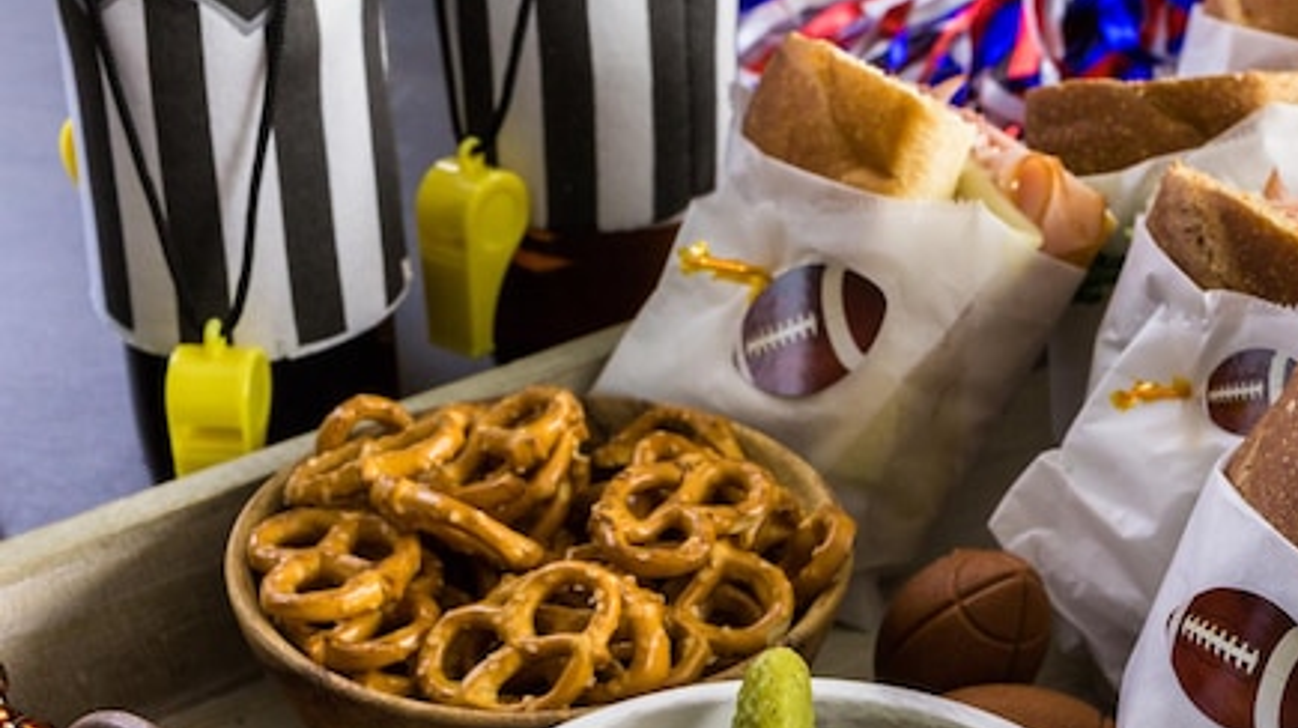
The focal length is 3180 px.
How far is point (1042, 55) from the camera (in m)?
1.024
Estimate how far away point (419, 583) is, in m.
0.778
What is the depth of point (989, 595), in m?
0.786
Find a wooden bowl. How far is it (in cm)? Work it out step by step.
Pixel: (443, 726)
Endpoints: (287, 696), (831, 499)
Apparent span = √((831 - 287)² + (696 - 499)²) = 579 px
Real span ≈ 13.5 cm
Distance = focal length · real span / apparent span = 3180 · 13.5 / 579 = 74.1 cm
